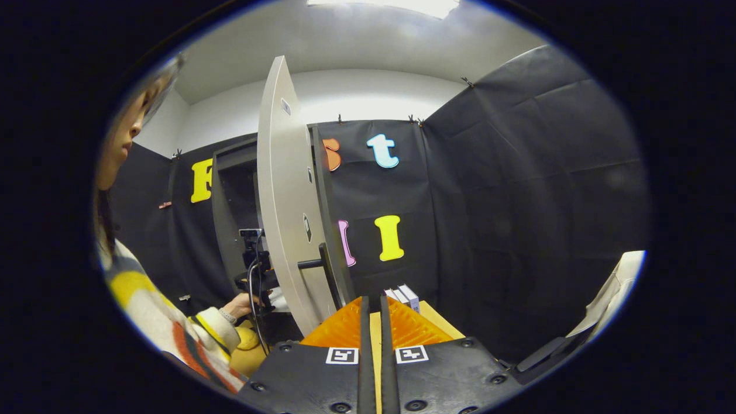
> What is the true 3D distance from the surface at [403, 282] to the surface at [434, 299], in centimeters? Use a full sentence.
The actual distance between the surface at [403, 282] and the surface at [434, 299] is close to 27.8 cm.
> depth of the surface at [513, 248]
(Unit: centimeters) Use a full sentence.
In this image, the depth of the surface at [513, 248] is roughly 59.0 cm.
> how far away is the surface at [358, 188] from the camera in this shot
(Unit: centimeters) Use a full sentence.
The camera's distance to the surface at [358, 188] comes out to 103.1 cm.
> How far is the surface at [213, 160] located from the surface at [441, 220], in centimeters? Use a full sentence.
The surface at [441, 220] lies at a distance from the surface at [213, 160] of about 115.4 cm.
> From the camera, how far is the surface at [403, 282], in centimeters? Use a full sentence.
The range from the camera to the surface at [403, 282] is 99.5 cm.
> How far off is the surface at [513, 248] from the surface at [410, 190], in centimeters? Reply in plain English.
Straight-line distance, the surface at [410, 190] to the surface at [513, 248]: 68.4 cm.
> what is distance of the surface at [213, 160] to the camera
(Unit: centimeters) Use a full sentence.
From where the picture was taken, the surface at [213, 160] is about 44.3 cm away.
